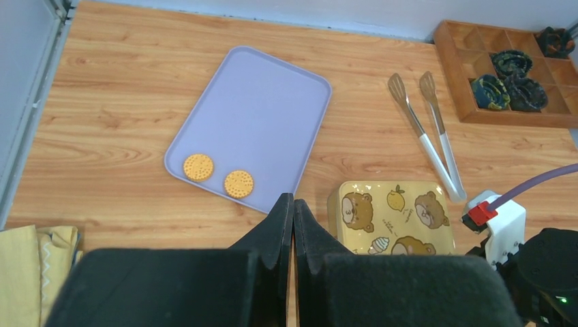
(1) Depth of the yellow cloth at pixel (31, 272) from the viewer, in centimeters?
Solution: Around 35 cm.
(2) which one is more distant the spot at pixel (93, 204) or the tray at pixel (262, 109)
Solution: My answer is the tray at pixel (262, 109).
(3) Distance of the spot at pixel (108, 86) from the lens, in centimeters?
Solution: It's roughly 52 cm from the lens.
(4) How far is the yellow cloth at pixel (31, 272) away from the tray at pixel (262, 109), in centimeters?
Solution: About 40 cm, straight-line.
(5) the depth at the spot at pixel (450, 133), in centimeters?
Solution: The depth is 63 cm.
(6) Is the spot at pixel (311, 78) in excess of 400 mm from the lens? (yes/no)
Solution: Yes
